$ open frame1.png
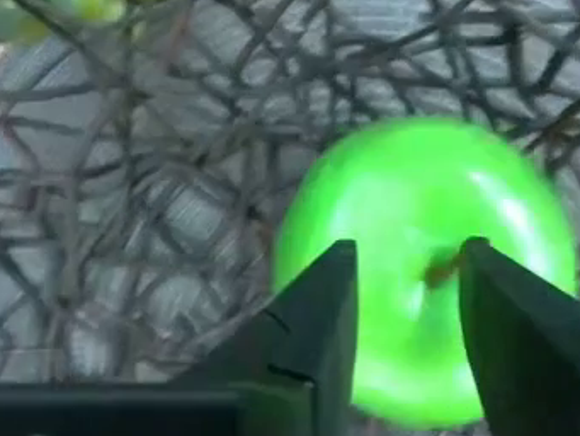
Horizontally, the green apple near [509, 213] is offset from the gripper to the right.
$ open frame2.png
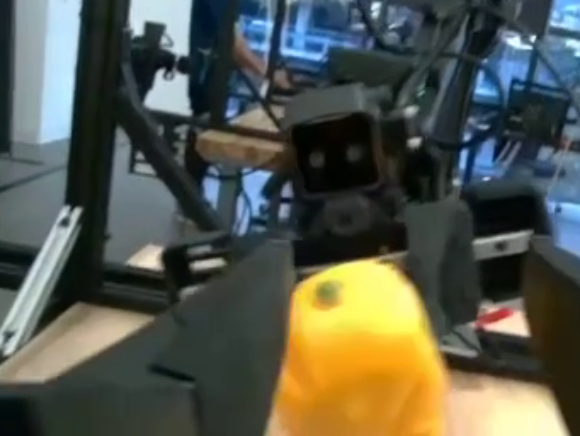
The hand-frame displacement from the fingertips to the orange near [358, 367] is 0.5 in to the left, 1.8 in down and 1.0 in forward.
